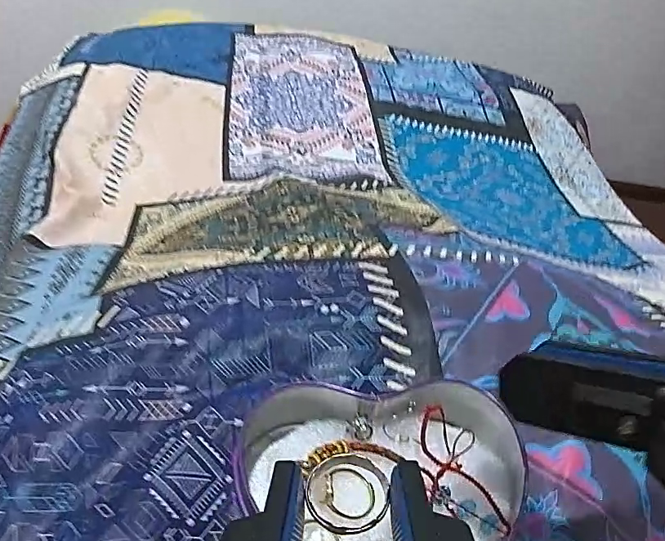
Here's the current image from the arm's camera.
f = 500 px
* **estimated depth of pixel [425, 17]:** 1.297 m.
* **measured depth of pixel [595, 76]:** 1.483 m.
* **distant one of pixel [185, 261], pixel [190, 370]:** Pixel [185, 261].
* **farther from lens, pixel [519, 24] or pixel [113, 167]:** Pixel [519, 24].
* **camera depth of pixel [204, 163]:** 0.467 m.
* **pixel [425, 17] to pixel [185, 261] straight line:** 1.308 m.
